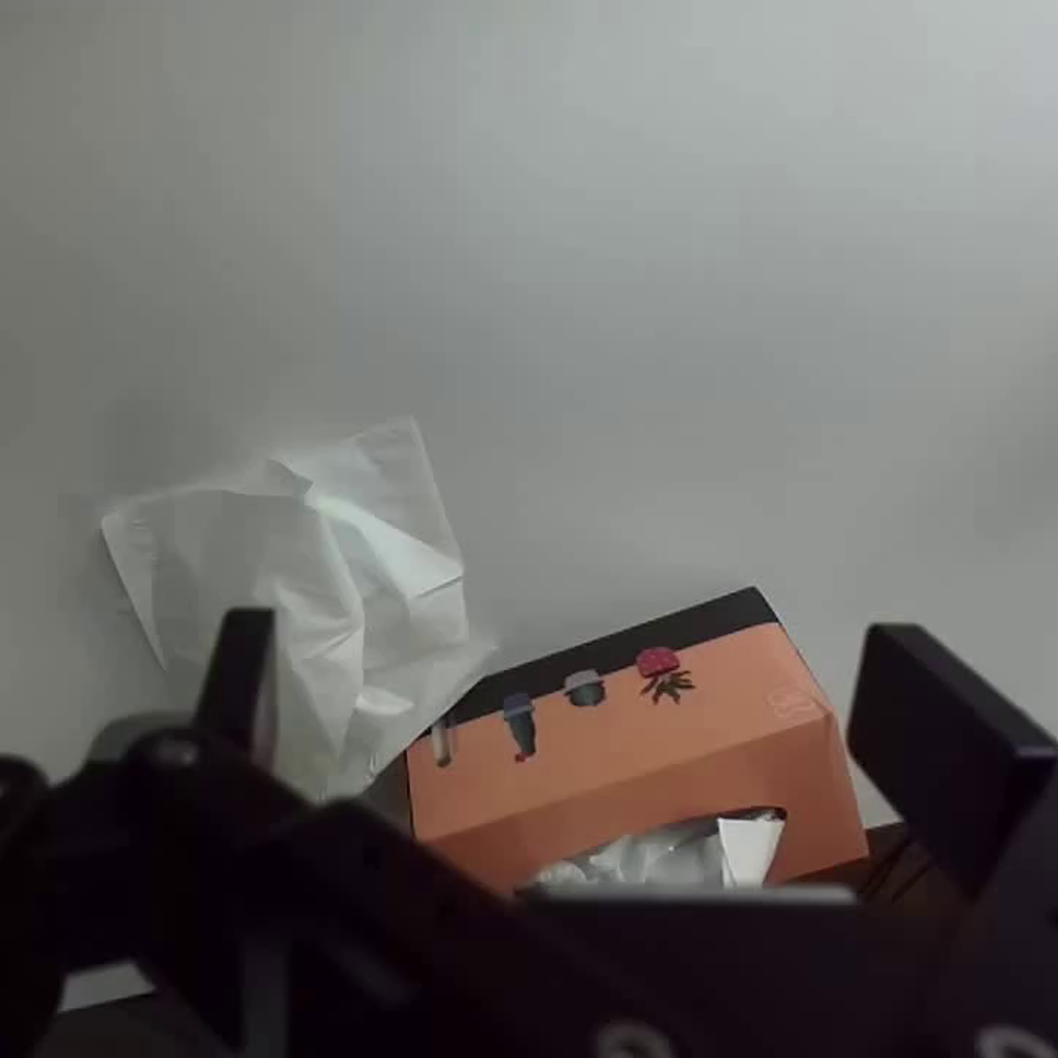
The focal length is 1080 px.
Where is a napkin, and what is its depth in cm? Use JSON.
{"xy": [350, 589], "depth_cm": 60.4}
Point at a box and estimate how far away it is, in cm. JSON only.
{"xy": [613, 722], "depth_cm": 61.3}
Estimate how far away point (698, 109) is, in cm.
52.4
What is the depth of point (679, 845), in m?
0.59
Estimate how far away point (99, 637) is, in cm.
66.4
